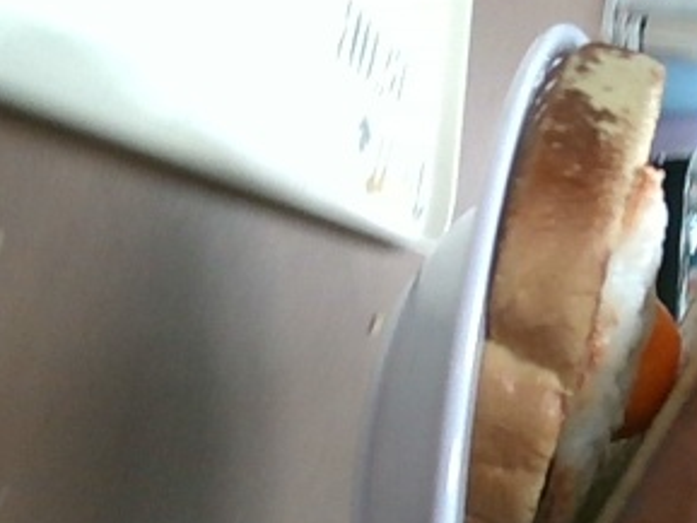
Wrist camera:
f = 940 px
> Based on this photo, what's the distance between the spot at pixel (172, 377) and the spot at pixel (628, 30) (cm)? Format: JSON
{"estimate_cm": 122.3}
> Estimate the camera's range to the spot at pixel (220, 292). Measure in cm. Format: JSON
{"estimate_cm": 27.8}
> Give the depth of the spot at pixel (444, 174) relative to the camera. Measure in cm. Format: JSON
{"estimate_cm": 48.1}
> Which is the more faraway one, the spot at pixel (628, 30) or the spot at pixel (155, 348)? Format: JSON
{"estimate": "spot at pixel (628, 30)"}
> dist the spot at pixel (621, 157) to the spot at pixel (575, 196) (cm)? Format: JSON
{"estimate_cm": 1.2}
